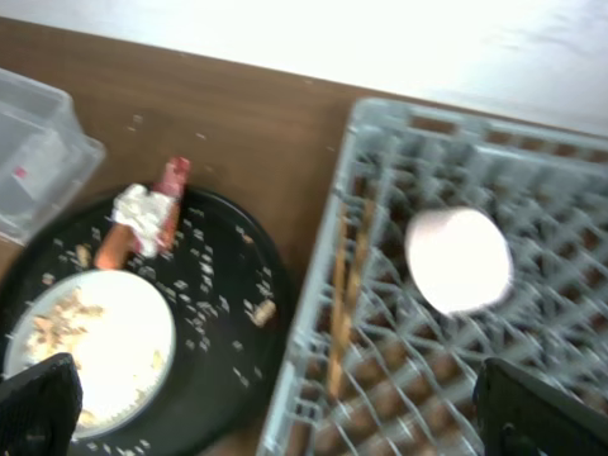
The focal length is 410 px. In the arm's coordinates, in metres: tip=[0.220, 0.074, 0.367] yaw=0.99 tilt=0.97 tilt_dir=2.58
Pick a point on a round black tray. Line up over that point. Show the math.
Round black tray: pixel (217, 388)
Spot straight below the gripper: (281, 451)
Gap right in the image ≈ -0.071 m
Gap up in the image ≈ 0.061 m
Image right, in the arm's axes = (cos(yaw), sin(yaw)) = (cos(0.99), sin(0.99)) = (0.549, 0.836)
Image up, in the arm's axes = (-sin(yaw), cos(yaw)) = (-0.836, 0.549)
Move = gap right × image right + gap up × image up = -0.071 × (0.549, 0.836) + 0.061 × (-0.836, 0.549) = (-0.090, -0.026) m
Goal = tip + move = (0.220, 0.074) + (-0.090, -0.026) = (0.130, 0.048) m
Distance to move = √((-0.090)² + (-0.026)²) = 0.094 m
Lined up before moving (within 0.02 m)? 0.094 ≥ 0.02, so no
